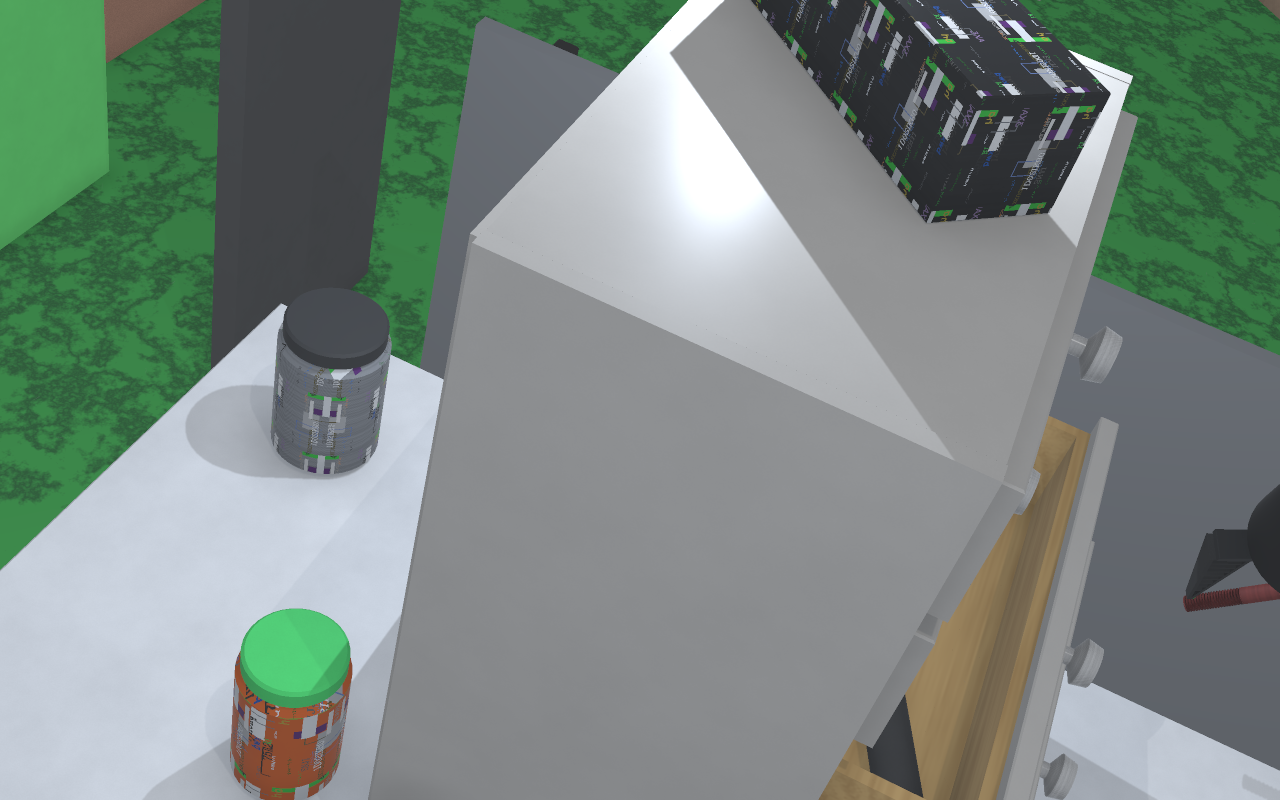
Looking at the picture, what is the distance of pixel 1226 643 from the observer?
1.504 metres

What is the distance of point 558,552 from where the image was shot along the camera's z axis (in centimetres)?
65.1

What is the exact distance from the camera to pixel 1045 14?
399.0 cm

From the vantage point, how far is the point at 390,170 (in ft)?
9.305

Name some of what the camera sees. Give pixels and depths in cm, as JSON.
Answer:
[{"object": "bolt", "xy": [1231, 597], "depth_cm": 99.5}]

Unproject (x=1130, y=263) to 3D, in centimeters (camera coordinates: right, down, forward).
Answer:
(107.3, -29.8, 318.9)

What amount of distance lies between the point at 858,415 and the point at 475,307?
15.8 cm

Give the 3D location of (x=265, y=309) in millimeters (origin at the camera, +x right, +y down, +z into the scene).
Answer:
(-580, -140, 2257)

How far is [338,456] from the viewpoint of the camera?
1.093 metres

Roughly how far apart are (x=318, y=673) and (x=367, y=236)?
69.35 inches

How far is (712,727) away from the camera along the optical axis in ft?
2.237

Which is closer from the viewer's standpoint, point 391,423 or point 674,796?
point 674,796

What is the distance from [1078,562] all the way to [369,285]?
1.938m

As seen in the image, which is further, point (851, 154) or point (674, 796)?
point (674, 796)

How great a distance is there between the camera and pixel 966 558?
0.581 m

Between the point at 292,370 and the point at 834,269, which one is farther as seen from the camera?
the point at 292,370

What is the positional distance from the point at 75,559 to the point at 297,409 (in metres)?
0.183

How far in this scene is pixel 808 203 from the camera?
25.00 inches
